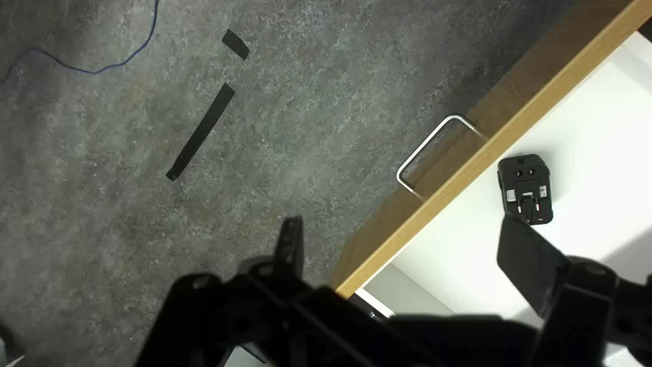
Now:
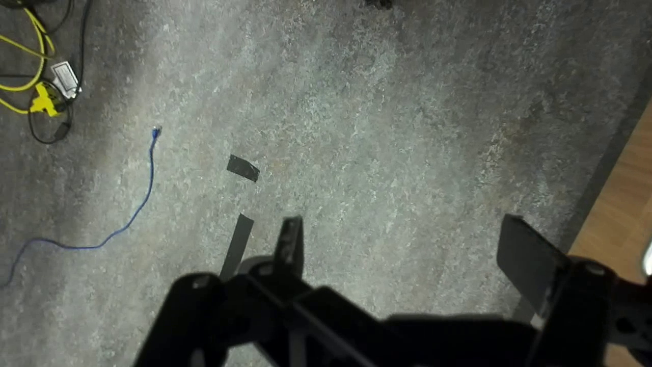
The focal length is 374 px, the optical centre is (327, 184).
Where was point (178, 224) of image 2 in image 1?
[170, 75]
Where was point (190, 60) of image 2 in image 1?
out of view
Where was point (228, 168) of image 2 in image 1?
[223, 40]
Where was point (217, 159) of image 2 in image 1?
[215, 29]
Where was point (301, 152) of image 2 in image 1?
[289, 46]
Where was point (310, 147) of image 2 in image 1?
[297, 45]
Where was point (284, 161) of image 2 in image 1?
[272, 49]
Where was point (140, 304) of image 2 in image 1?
[125, 131]
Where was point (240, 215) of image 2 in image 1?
[225, 83]
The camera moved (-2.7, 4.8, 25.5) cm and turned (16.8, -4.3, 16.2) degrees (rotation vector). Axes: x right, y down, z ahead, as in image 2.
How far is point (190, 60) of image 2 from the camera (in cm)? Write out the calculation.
Match in image 1: out of view, so can't triangulate
Estimated depth ≈ 105.9 cm
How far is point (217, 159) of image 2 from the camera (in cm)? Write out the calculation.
Match in image 1: (215, 29)
Lens distortion: small
With the camera's turn undone = (215, 29) rotated by (-16.8, 4.3, -16.2) degrees = (230, 177)
Shift in y = 177 - 159 = 18 px
Pixels from centre = 177 - 184 = -7 px
Depth = (focal length * move down - pixels from centre * move ahead) / shift = (374 * 4.8 - (-7) * 25.5) / 18 = (1795.2 - (-178.5)) / 18 = 1973.7 / 18 = 109.7 cm
